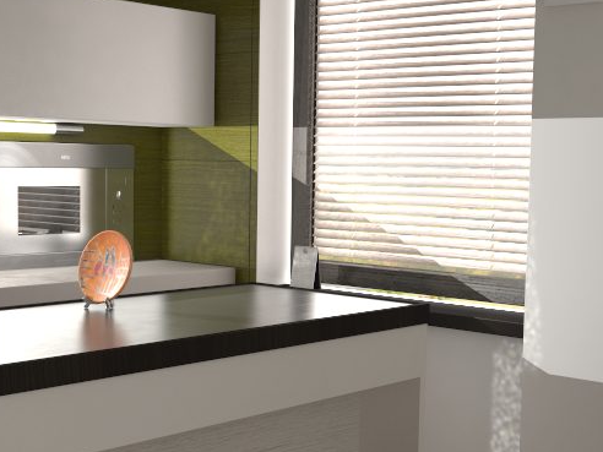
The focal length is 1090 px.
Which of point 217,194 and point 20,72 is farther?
point 217,194

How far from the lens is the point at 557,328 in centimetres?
319

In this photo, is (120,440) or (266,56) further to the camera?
(266,56)

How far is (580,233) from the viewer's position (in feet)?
10.3

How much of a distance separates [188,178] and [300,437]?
1817 mm

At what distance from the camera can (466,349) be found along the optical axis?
3541 mm

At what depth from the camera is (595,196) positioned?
3.09 meters

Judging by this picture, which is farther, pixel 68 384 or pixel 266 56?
pixel 266 56

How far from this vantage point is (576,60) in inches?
123

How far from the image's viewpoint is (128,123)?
13.4ft

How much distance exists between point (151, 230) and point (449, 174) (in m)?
1.36

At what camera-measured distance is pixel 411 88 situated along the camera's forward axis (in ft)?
41.5

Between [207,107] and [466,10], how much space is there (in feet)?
3.62

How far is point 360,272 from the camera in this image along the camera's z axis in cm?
403

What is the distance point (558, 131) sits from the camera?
3168mm

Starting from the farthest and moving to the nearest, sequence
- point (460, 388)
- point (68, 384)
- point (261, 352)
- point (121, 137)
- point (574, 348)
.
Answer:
1. point (121, 137)
2. point (460, 388)
3. point (574, 348)
4. point (261, 352)
5. point (68, 384)

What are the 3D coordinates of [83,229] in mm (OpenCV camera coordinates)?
(-842, 15, 4245)

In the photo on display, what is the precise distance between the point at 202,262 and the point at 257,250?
0.31 meters

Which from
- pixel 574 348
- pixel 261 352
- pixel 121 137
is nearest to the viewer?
pixel 261 352

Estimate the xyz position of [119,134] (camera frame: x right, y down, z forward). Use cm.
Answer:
(-72, -36, 437)

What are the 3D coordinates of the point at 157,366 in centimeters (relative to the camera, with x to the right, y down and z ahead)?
(-29, 28, 218)

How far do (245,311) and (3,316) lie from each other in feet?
1.88

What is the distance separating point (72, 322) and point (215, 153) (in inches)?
75.8
